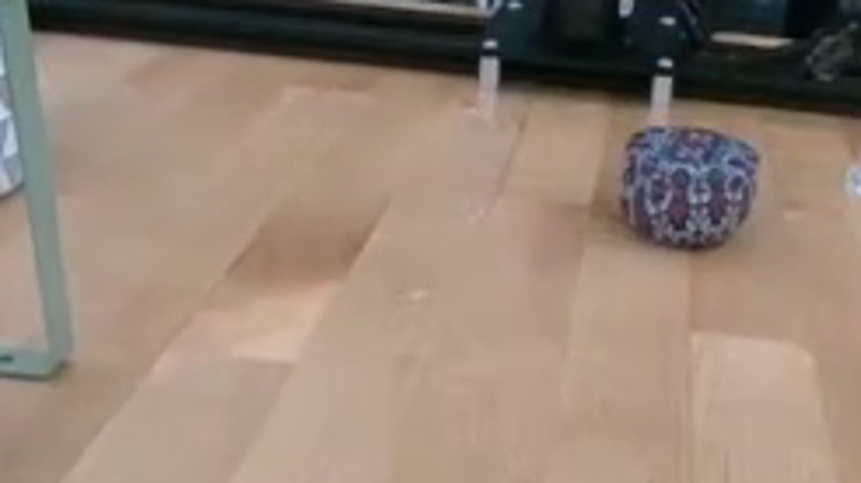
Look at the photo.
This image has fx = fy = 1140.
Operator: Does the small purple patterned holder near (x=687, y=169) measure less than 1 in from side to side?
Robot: No.
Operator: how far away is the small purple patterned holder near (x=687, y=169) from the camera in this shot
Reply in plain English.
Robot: The small purple patterned holder near (x=687, y=169) is at a depth of 50.7 cm.
